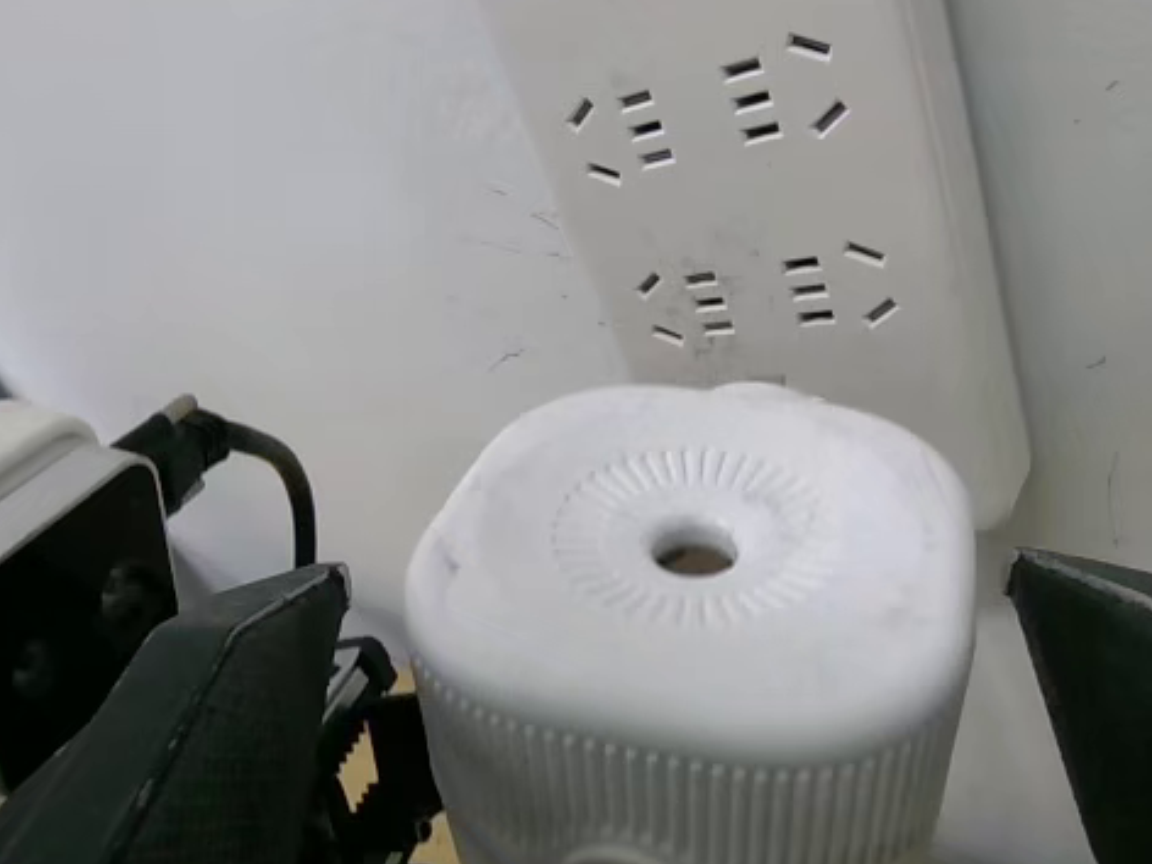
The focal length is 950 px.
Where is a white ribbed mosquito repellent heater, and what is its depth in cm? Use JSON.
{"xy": [691, 601], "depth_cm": 9.3}
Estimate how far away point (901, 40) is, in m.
0.150
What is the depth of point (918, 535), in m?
0.097
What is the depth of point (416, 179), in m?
0.294
